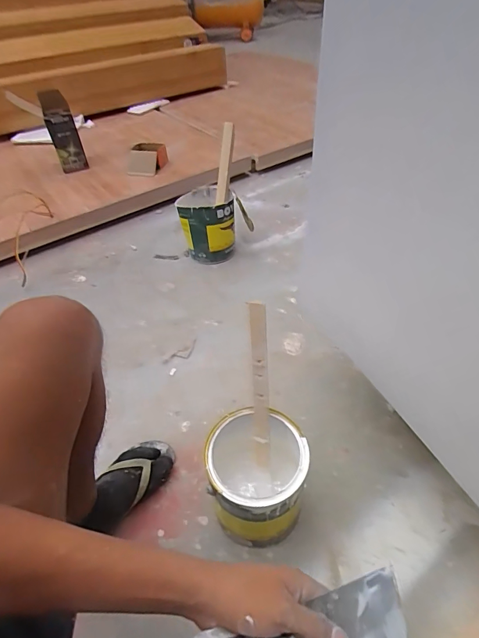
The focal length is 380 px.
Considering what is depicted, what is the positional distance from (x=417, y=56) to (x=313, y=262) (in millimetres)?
585

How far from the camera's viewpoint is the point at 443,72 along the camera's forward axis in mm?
646

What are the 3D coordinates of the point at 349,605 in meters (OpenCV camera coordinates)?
(0.099, 0.259, 0.345)

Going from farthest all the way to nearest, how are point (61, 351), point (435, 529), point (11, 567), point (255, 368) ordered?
point (435, 529), point (255, 368), point (61, 351), point (11, 567)

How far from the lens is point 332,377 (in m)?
0.952

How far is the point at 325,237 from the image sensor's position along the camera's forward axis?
42.52 inches

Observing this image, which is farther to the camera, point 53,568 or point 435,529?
point 435,529

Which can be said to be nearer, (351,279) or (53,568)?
(53,568)

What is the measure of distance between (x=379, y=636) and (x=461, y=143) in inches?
33.14

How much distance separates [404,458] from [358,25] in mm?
776

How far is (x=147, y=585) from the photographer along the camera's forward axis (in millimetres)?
335

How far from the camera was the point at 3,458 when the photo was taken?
382 millimetres

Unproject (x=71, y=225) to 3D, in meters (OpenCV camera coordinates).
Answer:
(-0.640, -0.355, 1.454)

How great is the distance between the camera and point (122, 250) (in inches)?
56.55

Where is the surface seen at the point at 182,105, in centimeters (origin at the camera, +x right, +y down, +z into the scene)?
(-37.7, -140.8, 252.0)

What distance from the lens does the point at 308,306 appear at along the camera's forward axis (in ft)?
3.998

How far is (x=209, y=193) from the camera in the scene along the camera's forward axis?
131.2cm

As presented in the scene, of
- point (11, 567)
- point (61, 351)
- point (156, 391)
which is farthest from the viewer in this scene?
point (156, 391)

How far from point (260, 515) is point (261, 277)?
0.786m

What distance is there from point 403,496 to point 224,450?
0.367m

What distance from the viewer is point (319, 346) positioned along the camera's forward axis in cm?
103.3

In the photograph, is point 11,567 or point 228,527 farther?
point 228,527

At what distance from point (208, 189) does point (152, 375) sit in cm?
68.0
